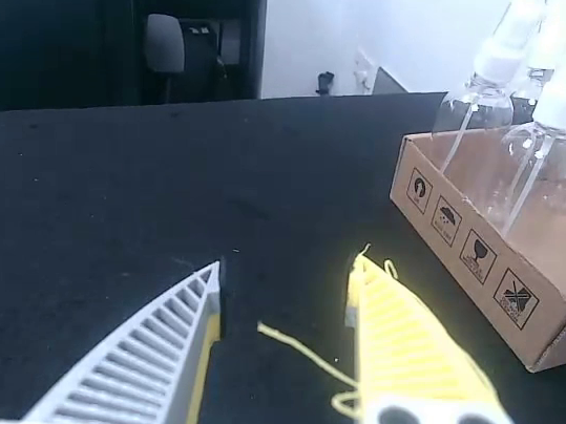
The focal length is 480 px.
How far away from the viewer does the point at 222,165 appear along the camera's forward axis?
1.204 feet

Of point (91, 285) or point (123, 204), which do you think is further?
point (123, 204)

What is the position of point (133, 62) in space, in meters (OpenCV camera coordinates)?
(-0.213, -0.214, 0.678)

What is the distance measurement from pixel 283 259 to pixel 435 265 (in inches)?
3.72

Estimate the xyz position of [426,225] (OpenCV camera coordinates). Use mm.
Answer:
(91, 8, 302)

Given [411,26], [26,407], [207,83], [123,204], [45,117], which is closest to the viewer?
[26,407]

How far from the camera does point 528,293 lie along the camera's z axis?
22.7 centimetres

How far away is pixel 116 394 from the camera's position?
3.09 inches

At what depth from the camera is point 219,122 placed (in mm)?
417

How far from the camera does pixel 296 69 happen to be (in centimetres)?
172.3

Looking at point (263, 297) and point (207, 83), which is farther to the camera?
point (207, 83)

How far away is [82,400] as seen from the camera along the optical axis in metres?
0.077

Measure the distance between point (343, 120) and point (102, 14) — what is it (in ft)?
1.289

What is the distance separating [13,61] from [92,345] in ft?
1.807

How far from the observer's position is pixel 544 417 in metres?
0.226

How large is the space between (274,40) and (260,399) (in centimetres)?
157.6

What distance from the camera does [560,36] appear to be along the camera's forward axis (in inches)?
10.42

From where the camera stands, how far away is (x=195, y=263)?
0.284 meters

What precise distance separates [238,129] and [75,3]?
0.365m

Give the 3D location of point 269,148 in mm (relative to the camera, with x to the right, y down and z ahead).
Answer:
(-11, -52, 391)

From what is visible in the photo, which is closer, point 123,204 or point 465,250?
point 465,250

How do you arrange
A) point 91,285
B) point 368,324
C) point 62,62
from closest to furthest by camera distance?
point 368,324, point 91,285, point 62,62

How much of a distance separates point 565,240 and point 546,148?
0.361 feet
